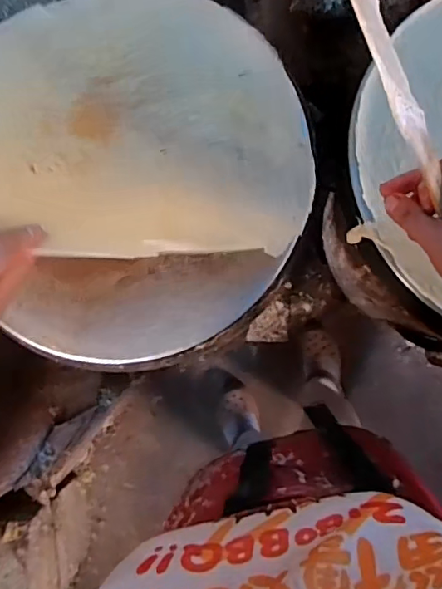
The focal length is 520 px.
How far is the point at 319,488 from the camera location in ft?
1.71

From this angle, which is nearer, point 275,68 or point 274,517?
point 274,517

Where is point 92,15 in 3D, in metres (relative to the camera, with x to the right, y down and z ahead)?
(-0.134, -0.294, 0.502)

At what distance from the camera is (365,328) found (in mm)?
1300

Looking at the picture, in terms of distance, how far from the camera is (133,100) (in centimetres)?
49.5

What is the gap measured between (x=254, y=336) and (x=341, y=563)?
2.338 ft

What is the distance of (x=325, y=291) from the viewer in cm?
130.8

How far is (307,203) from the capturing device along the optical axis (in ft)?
1.58

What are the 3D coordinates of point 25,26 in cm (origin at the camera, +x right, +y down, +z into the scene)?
(-20.1, -27.9, 49.7)

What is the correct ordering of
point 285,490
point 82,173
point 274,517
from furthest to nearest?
point 285,490 > point 82,173 > point 274,517

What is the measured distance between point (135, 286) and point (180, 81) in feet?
0.69

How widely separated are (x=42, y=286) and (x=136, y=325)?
0.323ft

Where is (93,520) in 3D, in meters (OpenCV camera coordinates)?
(-0.317, 0.536, 1.394)

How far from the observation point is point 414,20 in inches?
19.51

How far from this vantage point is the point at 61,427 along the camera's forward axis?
2.864 feet

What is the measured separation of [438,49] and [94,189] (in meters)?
0.36

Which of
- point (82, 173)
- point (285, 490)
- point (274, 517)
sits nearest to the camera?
point (274, 517)

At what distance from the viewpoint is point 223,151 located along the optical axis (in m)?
0.49

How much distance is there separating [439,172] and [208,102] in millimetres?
245

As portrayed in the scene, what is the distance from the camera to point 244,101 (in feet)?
1.62

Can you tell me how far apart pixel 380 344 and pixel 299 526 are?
1.02 metres
